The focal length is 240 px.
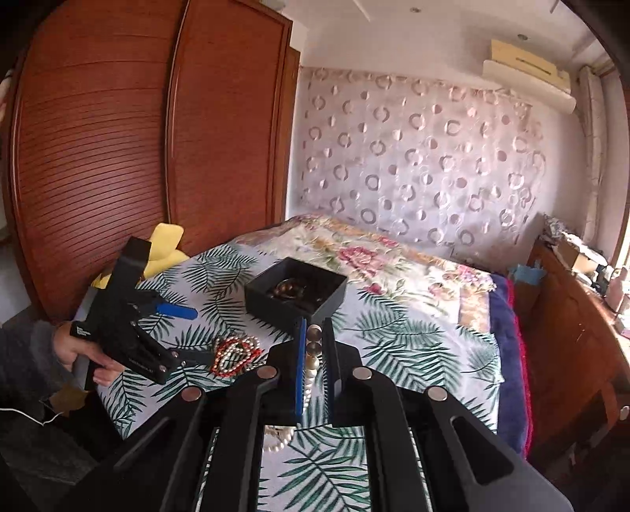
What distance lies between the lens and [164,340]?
31.9 cm

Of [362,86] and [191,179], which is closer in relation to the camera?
[191,179]

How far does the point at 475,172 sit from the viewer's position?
1576 mm

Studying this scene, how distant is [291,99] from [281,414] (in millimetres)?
2561

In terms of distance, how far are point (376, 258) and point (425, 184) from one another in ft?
3.44

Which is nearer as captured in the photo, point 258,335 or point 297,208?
point 258,335

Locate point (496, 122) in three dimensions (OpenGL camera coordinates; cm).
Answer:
(149.5, 117.4, -129.0)

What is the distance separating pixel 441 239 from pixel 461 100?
127.8 centimetres

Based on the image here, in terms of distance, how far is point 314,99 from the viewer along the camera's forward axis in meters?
1.99

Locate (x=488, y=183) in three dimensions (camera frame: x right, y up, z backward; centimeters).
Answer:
(144.6, 67.9, -154.3)

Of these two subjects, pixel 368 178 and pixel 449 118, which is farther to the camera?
pixel 368 178

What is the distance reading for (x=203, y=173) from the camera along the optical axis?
40.01 inches

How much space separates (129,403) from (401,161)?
223.3 cm

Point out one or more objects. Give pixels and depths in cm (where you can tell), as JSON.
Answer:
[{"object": "yellow cloth", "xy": [165, 240], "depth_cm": 69.8}, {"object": "floral blanket", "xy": [373, 256], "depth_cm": 132.5}, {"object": "open black box", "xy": [295, 295], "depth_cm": 43.9}, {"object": "long pearl necklace", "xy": [314, 349]}, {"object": "wooden wardrobe", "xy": [98, 158]}]

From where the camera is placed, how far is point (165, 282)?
0.45 m

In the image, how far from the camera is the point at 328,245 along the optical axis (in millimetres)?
1382

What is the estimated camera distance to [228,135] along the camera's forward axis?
3.449ft

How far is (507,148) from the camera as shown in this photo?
4.362 feet
